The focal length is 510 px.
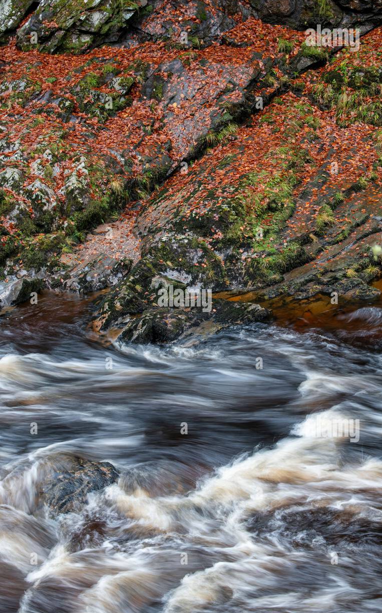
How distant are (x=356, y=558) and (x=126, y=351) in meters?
5.68

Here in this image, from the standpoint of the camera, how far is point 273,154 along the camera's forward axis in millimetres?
12819

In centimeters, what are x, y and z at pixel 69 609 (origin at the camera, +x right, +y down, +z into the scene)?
(-104, 258, 426)

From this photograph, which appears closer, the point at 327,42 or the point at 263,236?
the point at 263,236

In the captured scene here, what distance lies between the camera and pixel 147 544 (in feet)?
16.2

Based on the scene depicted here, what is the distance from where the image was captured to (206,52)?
15019 mm

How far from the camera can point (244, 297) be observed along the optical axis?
34.5 ft

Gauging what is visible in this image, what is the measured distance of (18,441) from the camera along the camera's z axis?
668 cm

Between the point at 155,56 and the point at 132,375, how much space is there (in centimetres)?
1081

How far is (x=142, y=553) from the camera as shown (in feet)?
15.7

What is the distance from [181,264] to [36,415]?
475 centimetres

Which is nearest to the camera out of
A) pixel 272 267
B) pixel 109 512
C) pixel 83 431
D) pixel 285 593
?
pixel 285 593

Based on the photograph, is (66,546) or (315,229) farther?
(315,229)

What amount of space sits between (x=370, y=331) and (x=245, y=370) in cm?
234

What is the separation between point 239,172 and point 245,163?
43 centimetres

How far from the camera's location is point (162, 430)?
7005 millimetres

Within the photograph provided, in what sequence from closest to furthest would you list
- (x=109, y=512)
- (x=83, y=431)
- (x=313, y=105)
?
(x=109, y=512), (x=83, y=431), (x=313, y=105)

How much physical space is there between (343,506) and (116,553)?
233 cm

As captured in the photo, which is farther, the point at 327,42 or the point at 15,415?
the point at 327,42

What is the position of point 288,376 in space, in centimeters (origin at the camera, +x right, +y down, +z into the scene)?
(159, 114, 834)

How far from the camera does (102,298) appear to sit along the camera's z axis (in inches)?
438

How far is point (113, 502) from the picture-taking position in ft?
17.6

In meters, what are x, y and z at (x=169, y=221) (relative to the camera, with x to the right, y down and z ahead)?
(-0.49, -1.97, 11.89)
